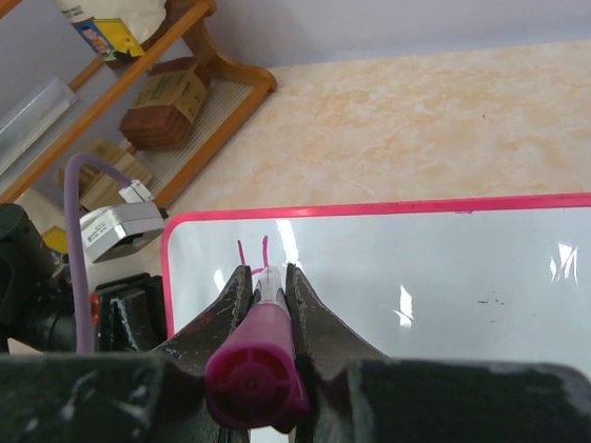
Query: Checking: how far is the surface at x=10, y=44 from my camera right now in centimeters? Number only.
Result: 64
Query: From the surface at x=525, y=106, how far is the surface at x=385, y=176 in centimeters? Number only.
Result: 16
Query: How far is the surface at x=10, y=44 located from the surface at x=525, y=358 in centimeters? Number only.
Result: 80
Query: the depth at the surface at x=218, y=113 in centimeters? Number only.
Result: 65
